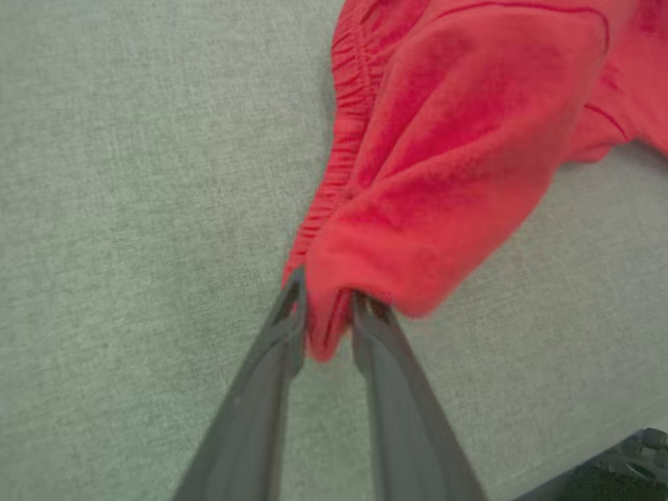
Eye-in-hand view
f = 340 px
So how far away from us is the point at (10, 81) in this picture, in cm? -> 13.9 cm
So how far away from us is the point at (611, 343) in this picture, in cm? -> 15.5 cm
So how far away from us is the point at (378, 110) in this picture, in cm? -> 12.0 cm
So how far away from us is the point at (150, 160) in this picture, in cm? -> 13.7 cm
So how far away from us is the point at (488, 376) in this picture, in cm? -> 14.0 cm
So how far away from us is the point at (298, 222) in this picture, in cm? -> 14.0 cm
